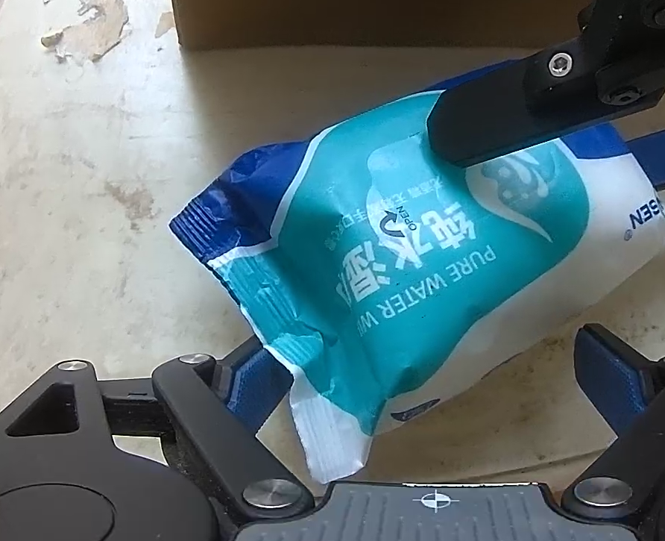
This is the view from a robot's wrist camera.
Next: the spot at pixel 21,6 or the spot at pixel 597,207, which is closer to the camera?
spot at pixel 597,207
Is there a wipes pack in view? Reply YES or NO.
YES.
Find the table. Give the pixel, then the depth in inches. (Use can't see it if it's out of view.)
63,172, 6.0 in
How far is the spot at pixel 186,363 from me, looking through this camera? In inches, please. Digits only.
4.2
